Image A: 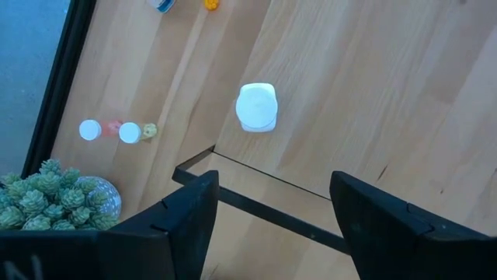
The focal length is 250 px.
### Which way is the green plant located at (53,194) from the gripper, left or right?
Left.

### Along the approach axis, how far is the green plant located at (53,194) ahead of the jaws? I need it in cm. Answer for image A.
16.1 cm.

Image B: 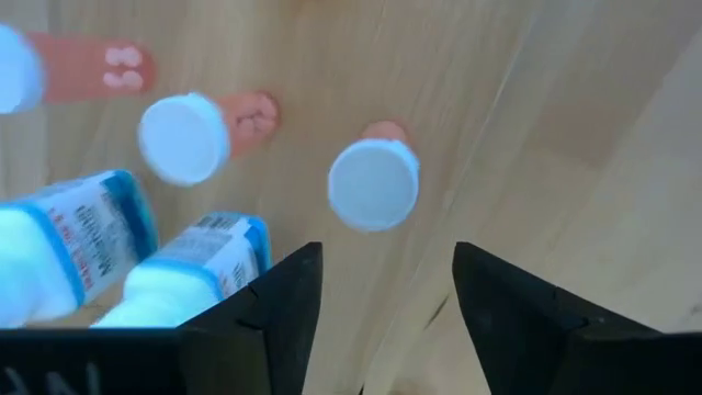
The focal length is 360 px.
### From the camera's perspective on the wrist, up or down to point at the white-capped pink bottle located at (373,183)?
Up.

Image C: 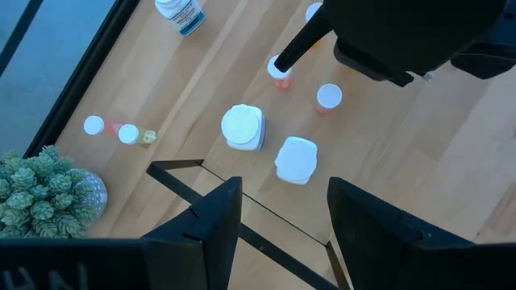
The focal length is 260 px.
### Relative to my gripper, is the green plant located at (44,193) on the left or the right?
Left.

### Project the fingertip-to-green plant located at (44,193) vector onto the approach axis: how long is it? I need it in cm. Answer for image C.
17.7 cm.

